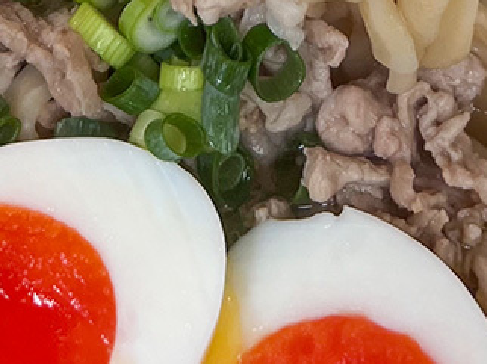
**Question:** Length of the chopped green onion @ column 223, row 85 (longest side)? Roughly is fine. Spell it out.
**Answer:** two centimetres

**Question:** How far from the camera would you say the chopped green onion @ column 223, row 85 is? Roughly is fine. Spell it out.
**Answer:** eighteen centimetres

